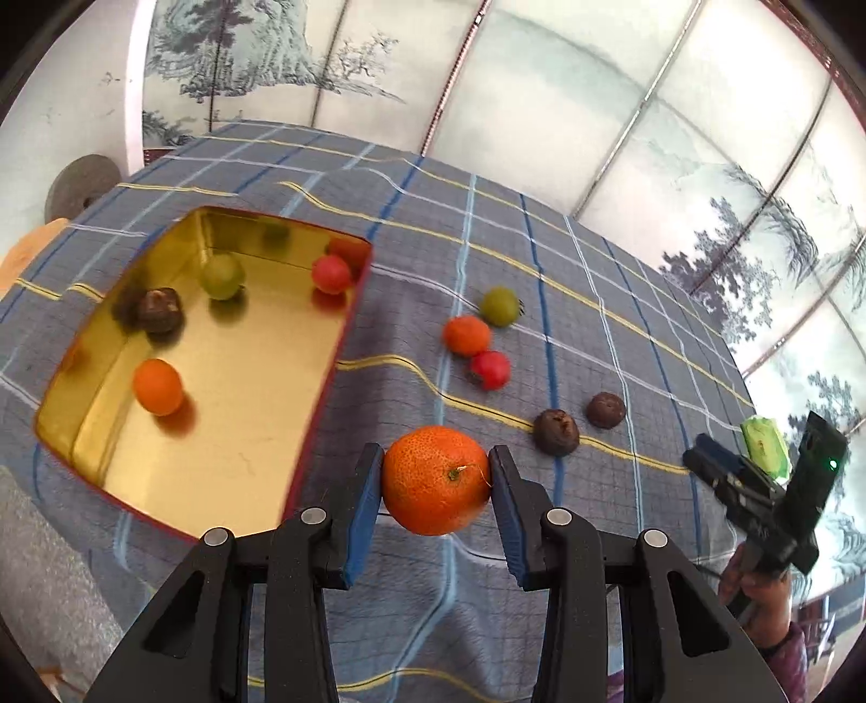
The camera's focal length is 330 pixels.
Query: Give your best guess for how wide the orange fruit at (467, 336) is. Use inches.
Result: 1.5 inches
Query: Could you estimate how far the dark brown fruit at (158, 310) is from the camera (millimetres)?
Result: 177 millimetres
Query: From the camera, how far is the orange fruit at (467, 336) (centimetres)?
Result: 25.4 centimetres
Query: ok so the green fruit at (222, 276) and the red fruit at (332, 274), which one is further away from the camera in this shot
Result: the red fruit
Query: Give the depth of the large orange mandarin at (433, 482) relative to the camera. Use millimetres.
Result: 100 millimetres
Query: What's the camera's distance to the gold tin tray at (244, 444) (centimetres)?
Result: 17.7 centimetres
